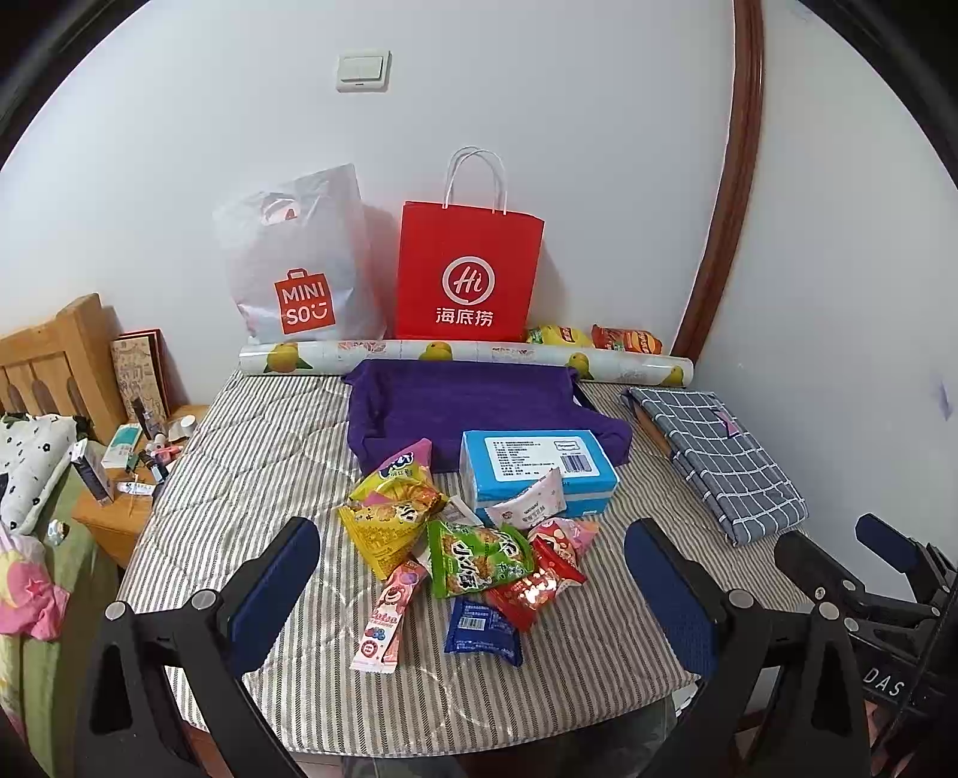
How far is the blue box from where the picture was taken? Answer in a sentence.
From where the picture was taken, the blue box is about 0.356 m away.
How far is the red paper bag at (467,263) from where the picture was taken? Answer in a sentence.
From where the picture was taken, the red paper bag at (467,263) is about 0.543 m away.
How far is the white plastic bag at (294,244) from where the picture was taken? Answer in a sentence.
From where the picture was taken, the white plastic bag at (294,244) is about 0.442 m away.
How far is the bear-print snack packet at (470,558) from where the picture was taken? Answer in a sentence.
From where the picture was taken, the bear-print snack packet at (470,558) is about 0.260 m away.
In the real world, how long is the bear-print snack packet at (470,558)? Answer in a sentence.
From one end to the other, the bear-print snack packet at (470,558) is roughly 0.078 m.
